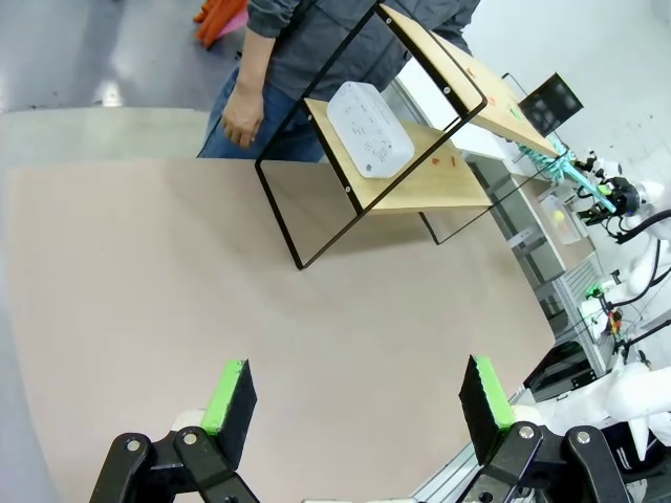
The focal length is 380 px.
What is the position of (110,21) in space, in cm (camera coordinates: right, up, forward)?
(-153.7, 165.3, 175.9)

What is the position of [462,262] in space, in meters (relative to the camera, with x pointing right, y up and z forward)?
(0.299, 0.023, 0.912)

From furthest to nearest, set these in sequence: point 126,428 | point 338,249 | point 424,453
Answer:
point 338,249
point 424,453
point 126,428

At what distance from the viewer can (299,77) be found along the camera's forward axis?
643mm

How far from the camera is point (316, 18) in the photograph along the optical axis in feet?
1.81

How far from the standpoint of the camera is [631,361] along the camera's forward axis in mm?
1993

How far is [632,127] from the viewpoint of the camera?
290.9 centimetres

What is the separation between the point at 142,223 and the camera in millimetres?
470

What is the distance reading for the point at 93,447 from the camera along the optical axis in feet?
1.00

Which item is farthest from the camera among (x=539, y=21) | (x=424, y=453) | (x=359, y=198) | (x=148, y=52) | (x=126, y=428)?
(x=539, y=21)

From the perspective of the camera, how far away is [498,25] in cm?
239.4

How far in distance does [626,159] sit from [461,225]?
3.46 m

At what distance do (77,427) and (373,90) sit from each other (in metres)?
0.56

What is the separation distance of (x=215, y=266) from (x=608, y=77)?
442.3 cm

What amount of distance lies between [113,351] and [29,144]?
4.886 ft

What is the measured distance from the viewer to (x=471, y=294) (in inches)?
33.98

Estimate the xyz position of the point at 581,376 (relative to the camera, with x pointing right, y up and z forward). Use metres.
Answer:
(1.414, -0.625, 1.883)

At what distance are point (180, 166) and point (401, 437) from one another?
1.807ft

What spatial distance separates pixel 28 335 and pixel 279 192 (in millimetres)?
466

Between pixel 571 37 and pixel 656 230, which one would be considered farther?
pixel 571 37

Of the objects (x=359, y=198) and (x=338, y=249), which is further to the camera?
(x=338, y=249)

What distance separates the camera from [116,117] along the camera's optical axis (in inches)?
59.46

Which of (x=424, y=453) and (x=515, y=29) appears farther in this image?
(x=515, y=29)
